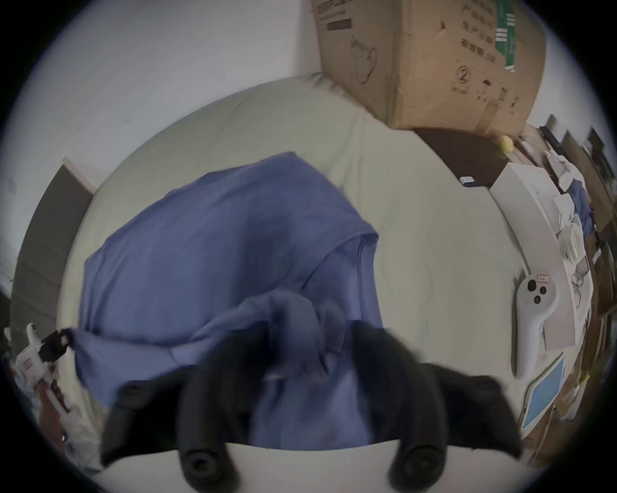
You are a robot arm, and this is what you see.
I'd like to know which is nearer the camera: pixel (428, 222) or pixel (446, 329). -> pixel (446, 329)
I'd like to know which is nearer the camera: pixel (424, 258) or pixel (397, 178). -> pixel (424, 258)
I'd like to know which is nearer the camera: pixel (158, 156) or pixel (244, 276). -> pixel (244, 276)
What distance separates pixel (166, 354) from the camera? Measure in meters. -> roughly 0.13 m
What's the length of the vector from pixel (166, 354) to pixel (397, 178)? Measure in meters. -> roughly 0.34 m
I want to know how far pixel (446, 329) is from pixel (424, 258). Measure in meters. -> roughly 0.08 m
